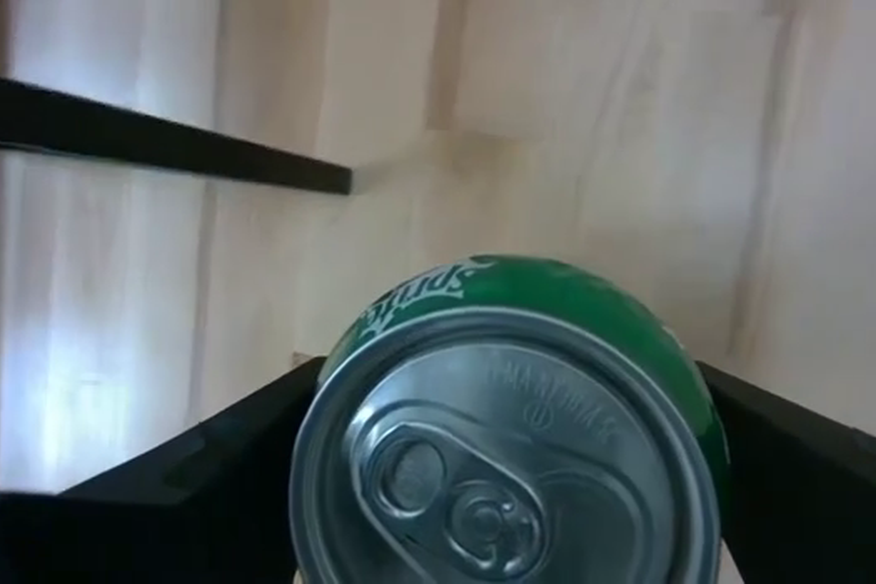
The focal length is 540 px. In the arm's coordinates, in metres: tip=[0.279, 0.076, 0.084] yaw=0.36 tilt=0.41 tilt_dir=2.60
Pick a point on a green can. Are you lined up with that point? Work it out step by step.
Green can: at (511, 434)
Where the gripper would land: (506, 382)
Error right in the image ≈ 0.008 m
Error up in the image ≈ 0.000 m
Image right, in the arm's axes = (cos(yaw), sin(yaw)) = (cos(0.36), sin(0.36)) = (0.936, 0.352)
Image up, in the arm's axes = (-sin(yaw), cos(yaw)) = (-0.352, 0.936)
Move = error right × image right + error up × image up = 0.008 × (0.936, 0.352) + 0.000 × (-0.352, 0.936) = (0.007, 0.003) m
New position = tip + move = (0.279, 0.076) + (0.007, 0.003) = (0.286, 0.079) m
Length of the move = √(0.007² + 0.003²) = 0.008 m
Lined up (within 0.02 m)? 0.008 < 0.02, so yes
